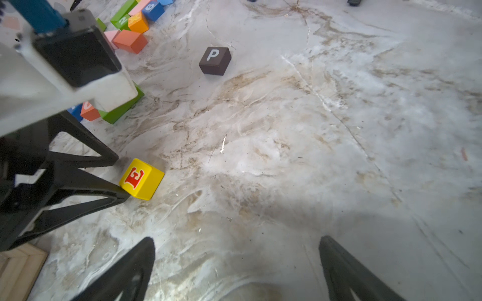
Moving the block seen at column 216, row 58 so it sits at the blue cube seen at column 153, row 10: farther from the camera, or closer to the camera?
[A] closer
[B] farther
B
Which lateral direction should the end effector move to get clear of the blue cube seen at column 153, row 10?
[A] left
[B] right
B
In the photo, compared with the block seen at column 216, row 58, is the blue cube seen at column 153, row 10 down or up?
[A] down
[B] up
B
